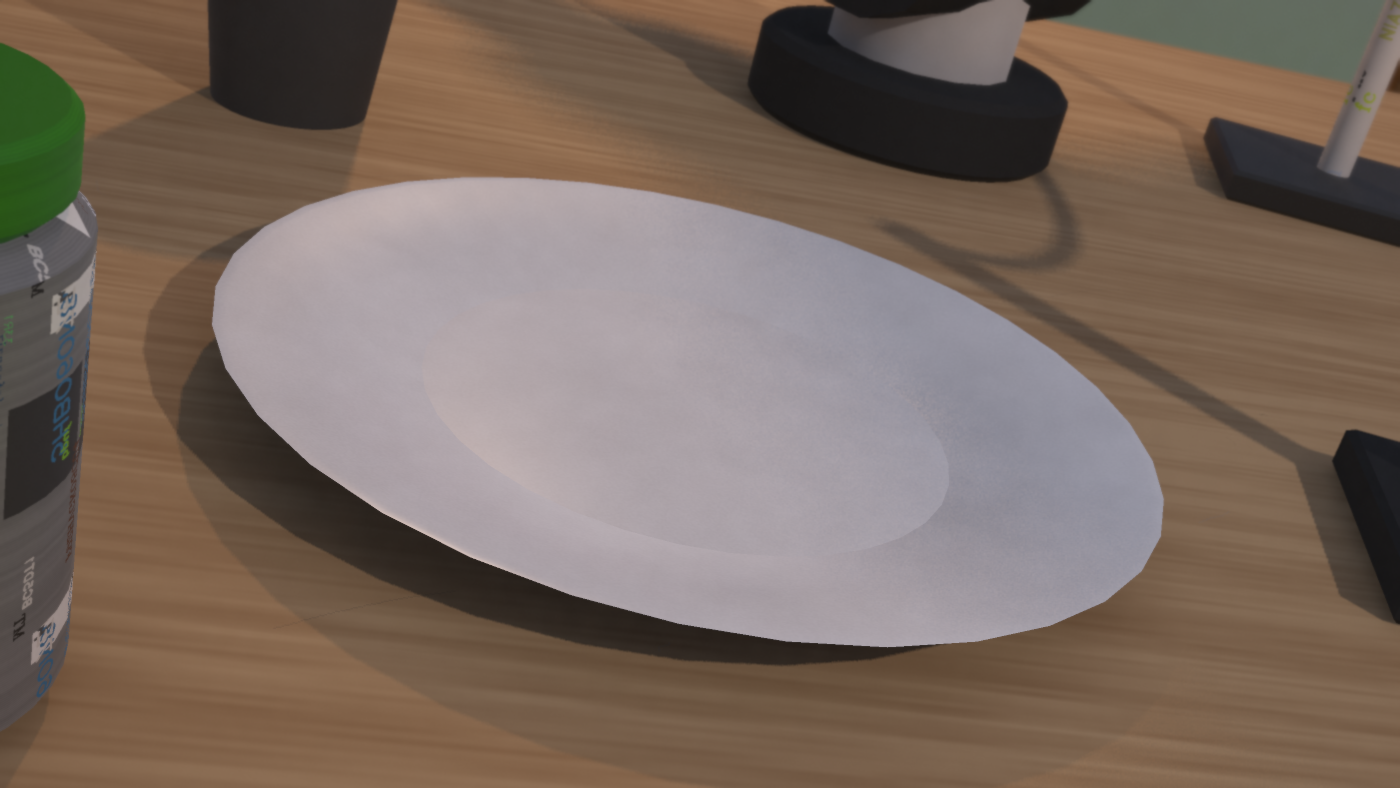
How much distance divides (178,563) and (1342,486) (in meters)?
0.34

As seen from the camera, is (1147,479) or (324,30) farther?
(324,30)

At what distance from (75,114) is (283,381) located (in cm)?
13.4

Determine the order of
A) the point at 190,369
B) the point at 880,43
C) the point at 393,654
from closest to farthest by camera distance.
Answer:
1. the point at 393,654
2. the point at 190,369
3. the point at 880,43

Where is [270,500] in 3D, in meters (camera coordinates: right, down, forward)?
(-0.093, 0.023, 0.352)

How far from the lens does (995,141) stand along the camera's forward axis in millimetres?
684

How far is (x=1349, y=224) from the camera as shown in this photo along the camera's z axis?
758mm

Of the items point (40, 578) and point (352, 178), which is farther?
point (352, 178)

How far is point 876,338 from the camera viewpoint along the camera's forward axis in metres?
0.49

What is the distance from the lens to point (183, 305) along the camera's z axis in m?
0.42

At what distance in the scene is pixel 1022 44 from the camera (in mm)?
982

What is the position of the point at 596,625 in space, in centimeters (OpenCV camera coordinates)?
(-2.2, 4.8, 33.8)

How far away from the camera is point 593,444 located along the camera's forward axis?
15.74 inches

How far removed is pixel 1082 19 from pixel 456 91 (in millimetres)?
3246

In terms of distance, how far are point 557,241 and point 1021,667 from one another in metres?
0.21

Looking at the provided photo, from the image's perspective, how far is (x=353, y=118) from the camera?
0.57 m

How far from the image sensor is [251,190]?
0.50m
